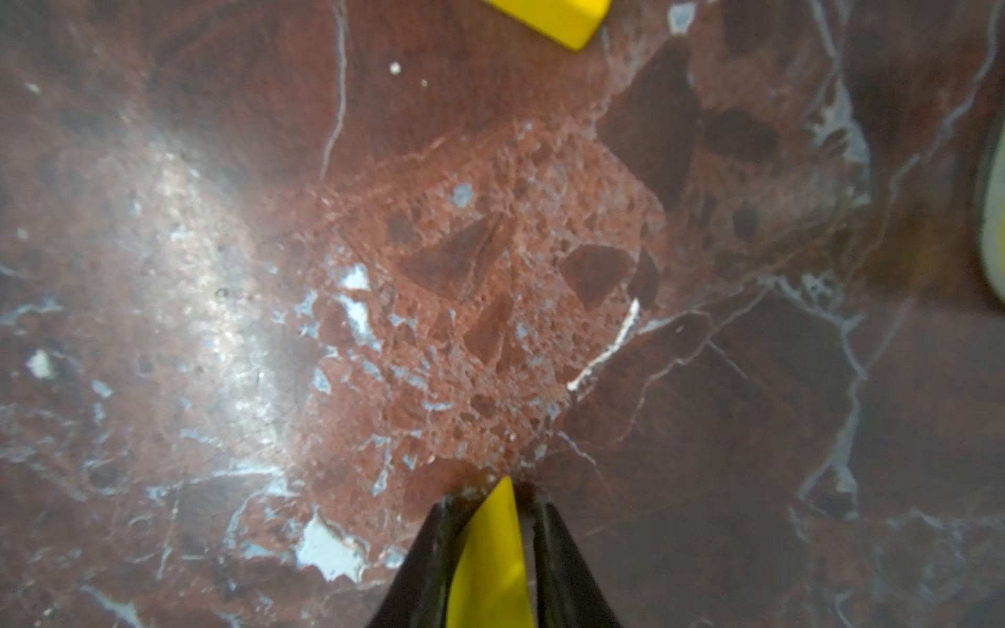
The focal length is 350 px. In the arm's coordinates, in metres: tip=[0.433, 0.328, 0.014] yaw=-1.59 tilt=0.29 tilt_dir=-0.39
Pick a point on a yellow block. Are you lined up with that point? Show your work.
Yellow block: at (567, 20)
Going straight down, the gripper lands at: (494, 515)
Gap right in the image: about 0.012 m
Gap up in the image: about 0.106 m
Image right, in the arm's axes = (cos(yaw), sin(yaw)) = (cos(-1.59), sin(-1.59)) = (-0.019, -1.000)
Image up, in the arm's axes = (-sin(yaw), cos(yaw)) = (1.000, -0.019)
Move = gap right * image right + gap up * image up = 0.012 * (-0.019, -1.000) + 0.106 * (1.000, -0.019) = (0.106, -0.014) m
New position = tip + move = (0.433, 0.328) + (0.106, -0.014) = (0.539, 0.314) m
Distance to move = sqrt(0.106^2 + (-0.014)^2) = 0.107 m
Lined up (within 0.02 m)? 0.107 >= 0.02, so no
